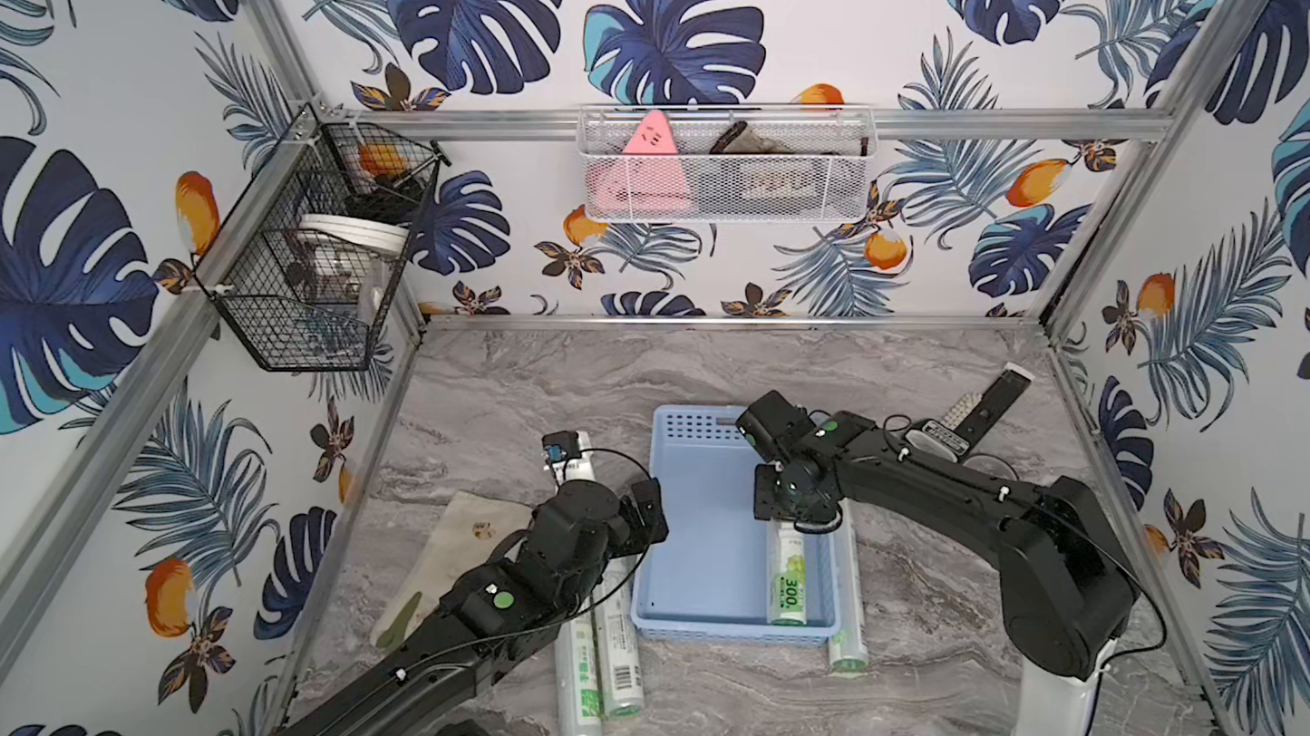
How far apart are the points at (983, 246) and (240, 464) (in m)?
1.14
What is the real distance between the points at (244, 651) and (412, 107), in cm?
73.8
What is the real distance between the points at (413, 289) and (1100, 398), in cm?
120.9
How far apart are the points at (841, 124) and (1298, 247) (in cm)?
54.8
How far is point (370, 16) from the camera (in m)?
0.86
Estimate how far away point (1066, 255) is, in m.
1.17
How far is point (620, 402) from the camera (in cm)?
112.9
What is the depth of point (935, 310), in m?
1.29
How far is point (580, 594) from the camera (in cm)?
61.2
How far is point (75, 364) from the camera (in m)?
0.59
